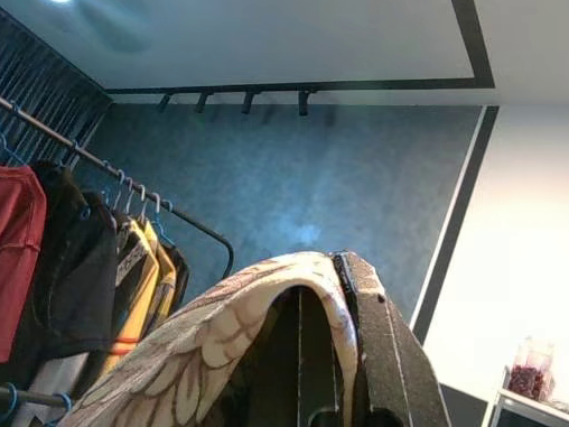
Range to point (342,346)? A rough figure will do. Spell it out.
seven centimetres
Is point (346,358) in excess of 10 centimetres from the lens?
no
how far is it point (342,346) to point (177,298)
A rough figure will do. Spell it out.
one hundred two centimetres
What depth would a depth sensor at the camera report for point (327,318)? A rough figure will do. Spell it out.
eight centimetres
